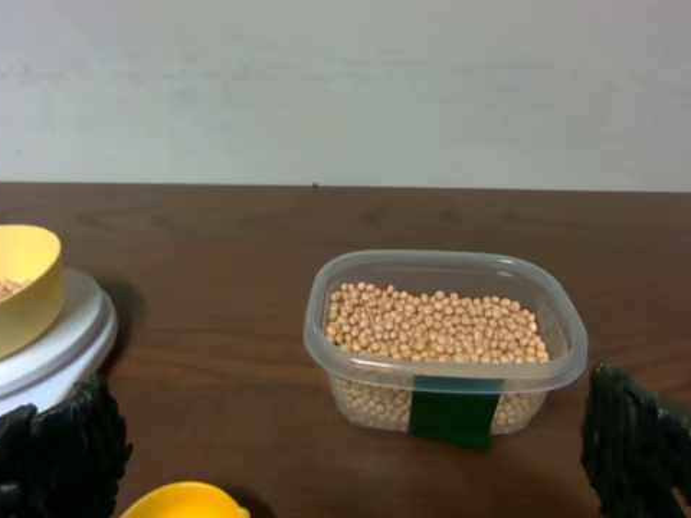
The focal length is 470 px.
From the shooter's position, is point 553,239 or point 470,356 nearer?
point 470,356

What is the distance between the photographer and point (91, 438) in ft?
0.263

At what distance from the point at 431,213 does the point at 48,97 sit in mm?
487

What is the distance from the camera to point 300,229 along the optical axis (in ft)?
1.699

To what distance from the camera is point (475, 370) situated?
0.781ft

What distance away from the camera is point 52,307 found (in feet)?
1.008

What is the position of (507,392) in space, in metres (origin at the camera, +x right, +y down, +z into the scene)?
(0.082, 0.067, 0.236)

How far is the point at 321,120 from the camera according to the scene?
0.569m

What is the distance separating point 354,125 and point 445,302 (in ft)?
1.042

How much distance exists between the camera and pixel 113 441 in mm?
88

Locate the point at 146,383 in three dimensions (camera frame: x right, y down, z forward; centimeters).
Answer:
(-14.0, 8.7, 32.6)

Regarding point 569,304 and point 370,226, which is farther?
point 370,226

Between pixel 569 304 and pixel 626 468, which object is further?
pixel 569 304

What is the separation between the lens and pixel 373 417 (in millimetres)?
280

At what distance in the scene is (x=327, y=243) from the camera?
489 mm

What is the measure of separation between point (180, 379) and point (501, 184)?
45.8 cm

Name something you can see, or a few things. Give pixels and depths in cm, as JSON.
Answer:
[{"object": "plain green label", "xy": [454, 413], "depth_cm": 26.1}]

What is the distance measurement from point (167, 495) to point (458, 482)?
154 mm
